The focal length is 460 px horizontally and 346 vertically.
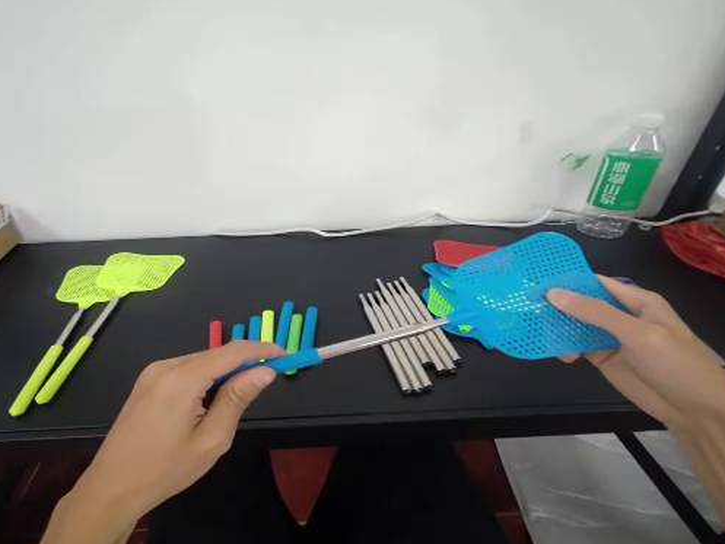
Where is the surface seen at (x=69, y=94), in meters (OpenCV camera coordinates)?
(-0.406, -0.324, 0.559)

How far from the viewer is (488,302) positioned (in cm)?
33.2

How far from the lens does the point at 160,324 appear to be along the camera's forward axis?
1.712 feet

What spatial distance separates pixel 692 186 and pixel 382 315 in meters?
0.569

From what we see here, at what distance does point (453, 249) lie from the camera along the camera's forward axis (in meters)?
0.674

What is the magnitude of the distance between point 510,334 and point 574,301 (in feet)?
0.161

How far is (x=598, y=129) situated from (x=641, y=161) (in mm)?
93

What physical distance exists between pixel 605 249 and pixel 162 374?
0.699 m

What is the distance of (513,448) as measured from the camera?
47.35 inches

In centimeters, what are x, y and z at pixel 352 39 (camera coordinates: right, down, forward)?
(-1.2, -40.3, 56.0)

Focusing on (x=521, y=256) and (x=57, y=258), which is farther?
(x=57, y=258)

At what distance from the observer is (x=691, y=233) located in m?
0.671

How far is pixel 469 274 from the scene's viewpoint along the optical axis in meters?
0.341

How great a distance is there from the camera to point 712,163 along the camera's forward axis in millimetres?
718

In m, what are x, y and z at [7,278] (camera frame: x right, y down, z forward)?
(-0.492, 0.013, 0.596)

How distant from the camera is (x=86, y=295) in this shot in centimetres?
55.3

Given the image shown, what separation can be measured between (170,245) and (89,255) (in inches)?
4.64

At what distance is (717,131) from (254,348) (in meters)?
0.755

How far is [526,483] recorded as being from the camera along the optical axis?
3.689 feet
